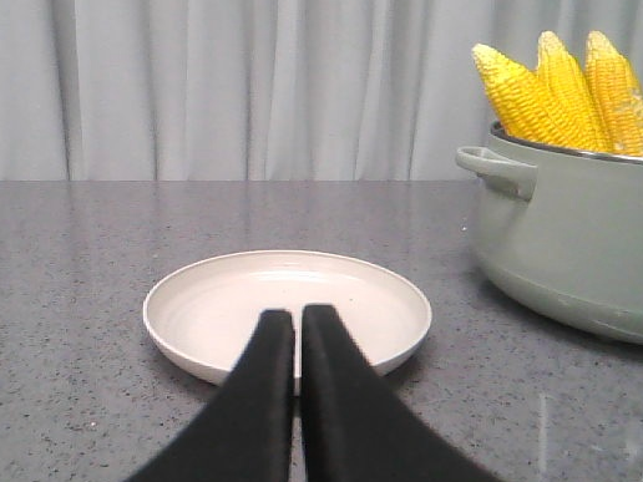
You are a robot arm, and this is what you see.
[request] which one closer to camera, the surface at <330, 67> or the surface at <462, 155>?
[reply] the surface at <462, 155>
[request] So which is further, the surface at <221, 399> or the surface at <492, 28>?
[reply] the surface at <492, 28>
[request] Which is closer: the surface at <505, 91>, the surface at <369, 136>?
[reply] the surface at <505, 91>
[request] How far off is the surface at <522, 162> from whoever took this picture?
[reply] 44.7 cm
